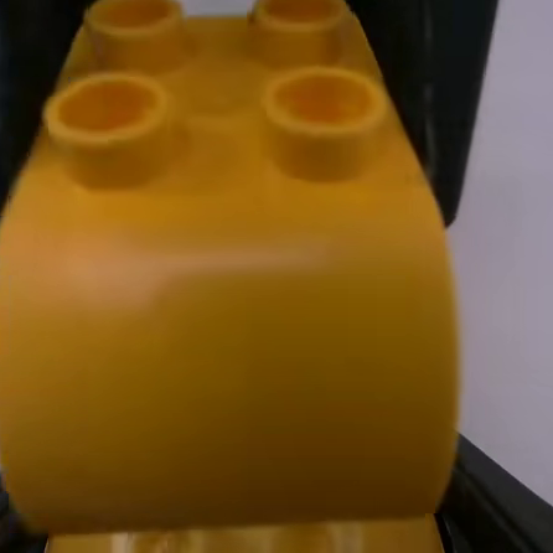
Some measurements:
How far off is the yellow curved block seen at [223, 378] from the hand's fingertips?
64 millimeters

